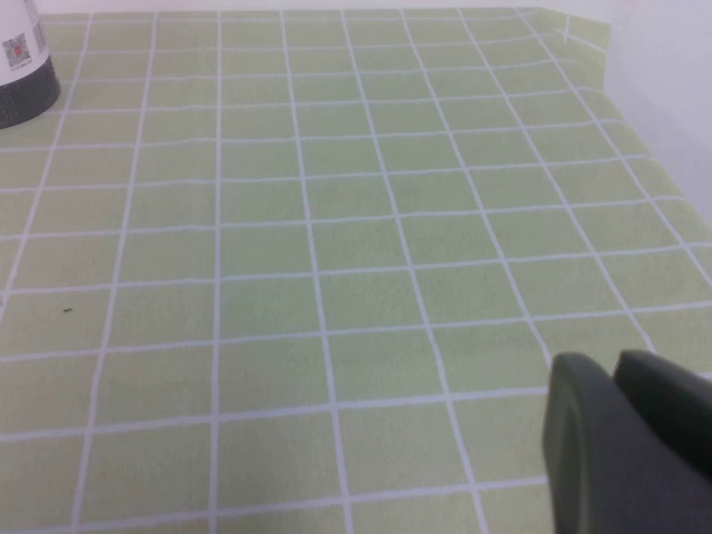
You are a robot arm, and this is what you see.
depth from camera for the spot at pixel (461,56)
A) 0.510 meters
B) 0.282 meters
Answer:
A
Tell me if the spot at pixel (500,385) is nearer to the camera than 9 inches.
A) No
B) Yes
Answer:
A
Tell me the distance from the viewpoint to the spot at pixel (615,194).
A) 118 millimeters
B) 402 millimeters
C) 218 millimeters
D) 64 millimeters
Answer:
B
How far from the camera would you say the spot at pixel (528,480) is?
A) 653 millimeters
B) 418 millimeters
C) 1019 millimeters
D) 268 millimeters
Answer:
D
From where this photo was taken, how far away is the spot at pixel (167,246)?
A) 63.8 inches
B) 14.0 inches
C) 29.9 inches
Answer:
B
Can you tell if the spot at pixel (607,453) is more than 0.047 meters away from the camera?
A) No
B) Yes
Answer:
B
